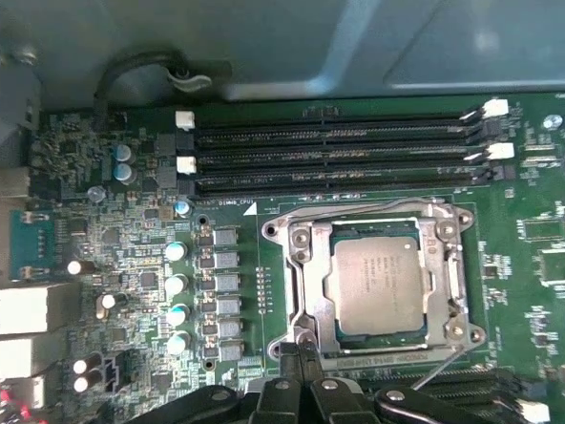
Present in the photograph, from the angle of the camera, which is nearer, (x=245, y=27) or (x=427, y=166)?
(x=245, y=27)

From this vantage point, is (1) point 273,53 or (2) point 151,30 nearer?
(2) point 151,30

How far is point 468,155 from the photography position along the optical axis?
0.184 metres

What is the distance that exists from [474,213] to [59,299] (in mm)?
194

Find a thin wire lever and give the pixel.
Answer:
[443,364]

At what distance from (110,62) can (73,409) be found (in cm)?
15.0

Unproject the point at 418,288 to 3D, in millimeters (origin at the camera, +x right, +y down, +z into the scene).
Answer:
(62, 35, 173)

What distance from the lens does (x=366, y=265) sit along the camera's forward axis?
173mm

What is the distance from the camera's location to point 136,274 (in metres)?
0.175

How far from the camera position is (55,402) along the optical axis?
0.161 metres

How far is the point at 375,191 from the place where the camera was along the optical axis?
0.183 meters

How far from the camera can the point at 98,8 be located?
11.4 centimetres

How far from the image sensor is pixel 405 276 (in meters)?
0.173

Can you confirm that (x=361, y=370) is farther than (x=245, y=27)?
Yes

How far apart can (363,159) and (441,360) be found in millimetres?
102

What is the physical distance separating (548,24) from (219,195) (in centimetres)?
14.6

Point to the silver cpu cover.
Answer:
(304, 264)

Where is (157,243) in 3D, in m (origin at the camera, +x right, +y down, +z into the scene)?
(-0.059, 0.015, 0.176)

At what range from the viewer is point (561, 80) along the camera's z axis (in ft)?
0.615
